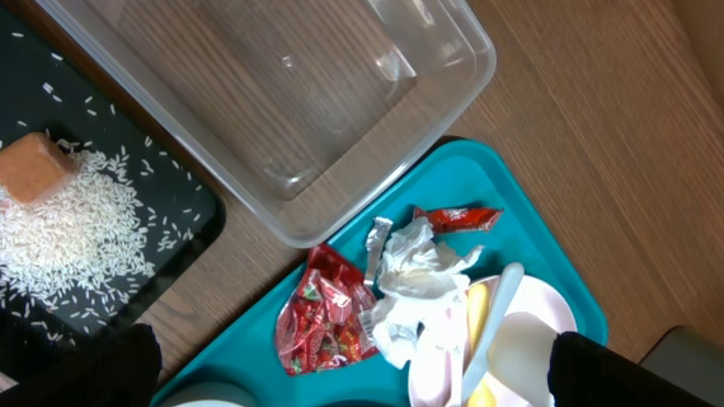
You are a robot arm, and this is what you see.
Who is nearer to the camera, the point at [442, 354] or the point at [310, 20]?
=> the point at [310, 20]
Measure how much further back the point at [619, 337] is relative to the point at [349, 108]. No need to be exact. Say it as you would aloud.
=> thirteen centimetres
i need the depth for the point at [576, 252]
No need to be exact. Say it as you would aloud.
=> forty-four centimetres
closest to cam between the point at [394, 40] and the point at [699, 191]?
=> the point at [394, 40]
Judging from the image, how far is the point at [349, 108] from the point at [442, 354]? No need to be exact. Say it as you would aloud.
=> twenty-four centimetres
Straight-line distance, the point at [619, 337] to the point at [310, 20]? No need to be exact. Say it as you would aloud.
=> forty-seven centimetres
